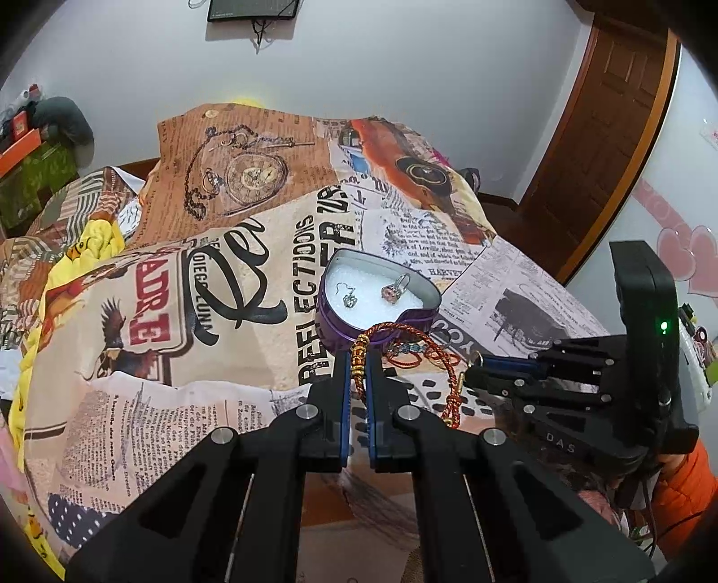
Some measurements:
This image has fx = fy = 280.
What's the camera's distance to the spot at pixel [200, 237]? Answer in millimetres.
374 mm

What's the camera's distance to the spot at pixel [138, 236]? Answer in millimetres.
387 mm

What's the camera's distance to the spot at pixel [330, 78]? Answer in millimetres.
1050 mm

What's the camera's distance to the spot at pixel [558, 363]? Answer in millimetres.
155 mm

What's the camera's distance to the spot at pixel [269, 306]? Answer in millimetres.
229 mm

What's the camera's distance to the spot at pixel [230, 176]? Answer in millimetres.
457 mm

